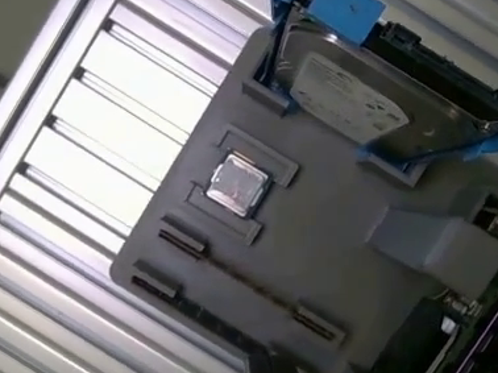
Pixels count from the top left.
### Give an estimate of the distance between the small silver square chip @ (239, 183) and the hard drive label @ (330, 92). Measure in cm. Answer in JSON.
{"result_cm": 9.5}

### will need to grip the small silver square chip, how wide is it
Measure in cm. Answer in JSON.
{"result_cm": 3.6}

### Which sits in front relative to the camera, the hard drive label @ (330, 92) or the small silver square chip? Answer in JSON.
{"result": "hard drive label"}

